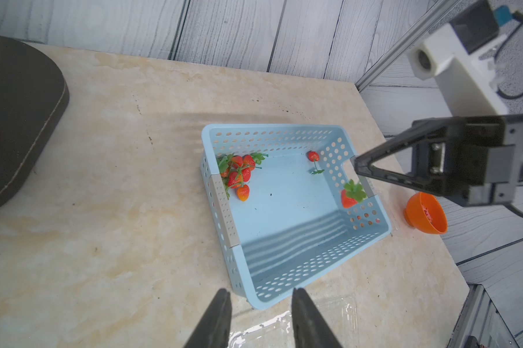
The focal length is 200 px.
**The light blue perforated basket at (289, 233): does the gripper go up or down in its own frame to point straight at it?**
down

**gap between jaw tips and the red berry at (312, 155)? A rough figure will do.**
35 cm

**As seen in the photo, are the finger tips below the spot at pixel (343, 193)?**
yes

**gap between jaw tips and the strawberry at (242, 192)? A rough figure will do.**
21 cm

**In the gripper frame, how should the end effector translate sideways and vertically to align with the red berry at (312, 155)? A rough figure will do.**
right 12 cm, down 5 cm

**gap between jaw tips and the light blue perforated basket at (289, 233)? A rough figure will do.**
25 cm

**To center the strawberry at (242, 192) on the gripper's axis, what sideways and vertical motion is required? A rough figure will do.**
left 2 cm, down 6 cm

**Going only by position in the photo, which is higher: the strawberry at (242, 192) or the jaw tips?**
the strawberry at (242, 192)

